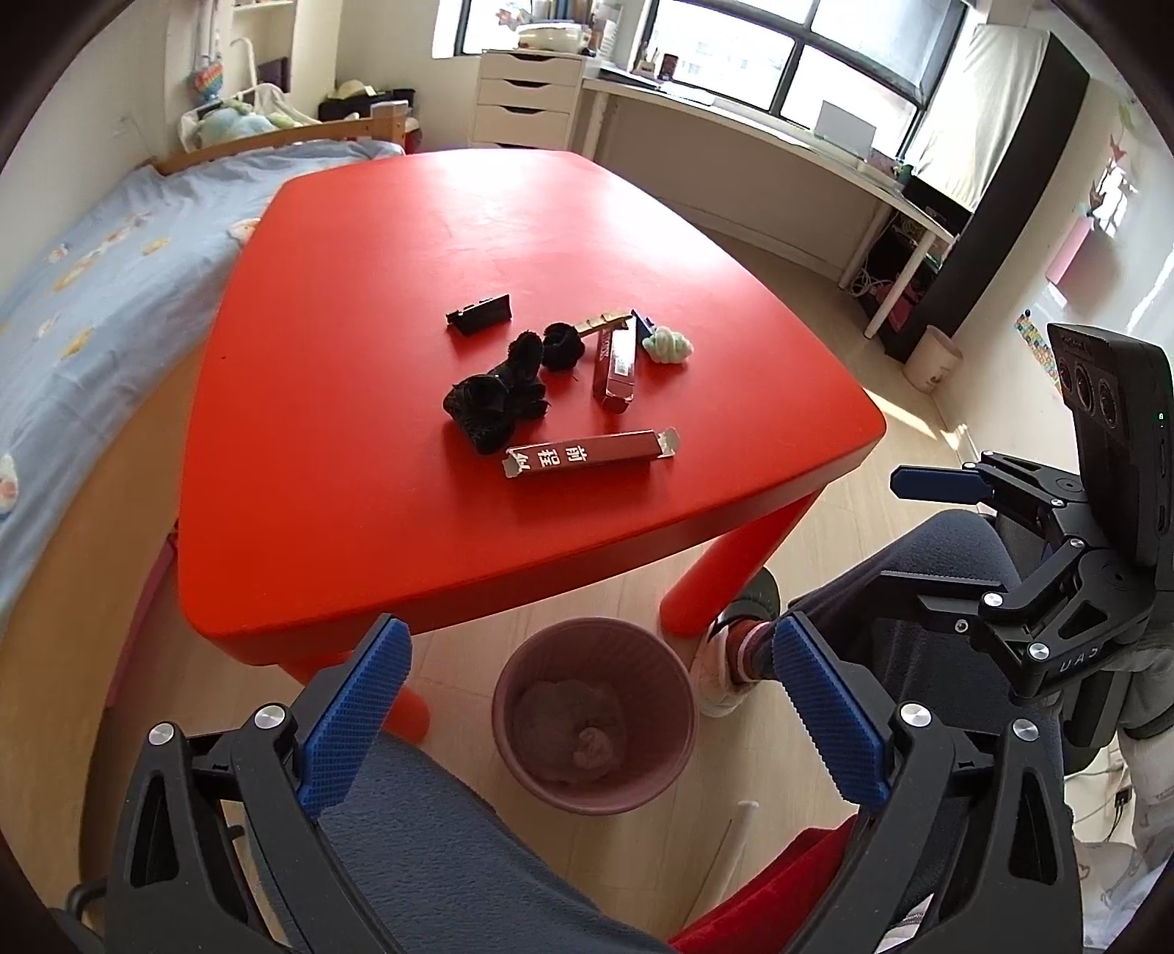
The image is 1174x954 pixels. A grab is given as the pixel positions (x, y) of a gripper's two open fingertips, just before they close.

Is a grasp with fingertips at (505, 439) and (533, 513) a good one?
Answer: No

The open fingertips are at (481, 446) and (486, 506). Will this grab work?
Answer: No

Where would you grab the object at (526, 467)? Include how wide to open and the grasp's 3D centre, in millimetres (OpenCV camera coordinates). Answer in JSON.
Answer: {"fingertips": [[572, 437], [593, 495]], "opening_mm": 38, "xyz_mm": [-5, -16, 231]}

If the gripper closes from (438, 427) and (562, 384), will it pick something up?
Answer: Yes

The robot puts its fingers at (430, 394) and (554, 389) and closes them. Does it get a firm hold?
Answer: Yes

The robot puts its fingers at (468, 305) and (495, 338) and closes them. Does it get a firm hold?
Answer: Yes

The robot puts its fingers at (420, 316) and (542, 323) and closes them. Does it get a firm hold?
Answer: No

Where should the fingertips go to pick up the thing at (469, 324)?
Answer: [[421, 335], [533, 306]]

